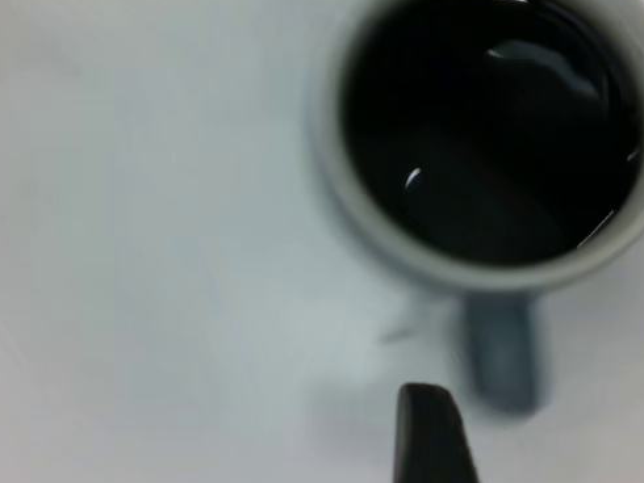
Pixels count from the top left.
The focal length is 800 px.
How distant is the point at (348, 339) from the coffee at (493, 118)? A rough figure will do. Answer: 94 millimeters
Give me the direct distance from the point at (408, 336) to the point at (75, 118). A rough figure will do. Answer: 148 millimeters
